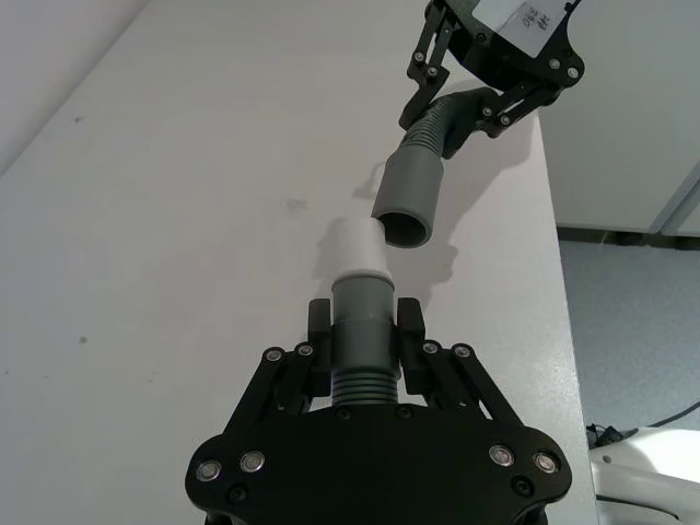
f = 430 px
> Does the gap between the lens and the grey cuff located at (407, 196) exceed 280mm?
A: No
B: Yes
A
> depth of the surface at (525, 49)
A: 718mm
B: 405mm
C: 229mm
C
> How far off is the surface at (175, 362) from the grey cuff located at (407, 196)?
A: 190mm
B: 364mm
A
> Tell me the distance between the surface at (653, 242) and the surface at (282, 258).
A: 1260mm
B: 730mm
A
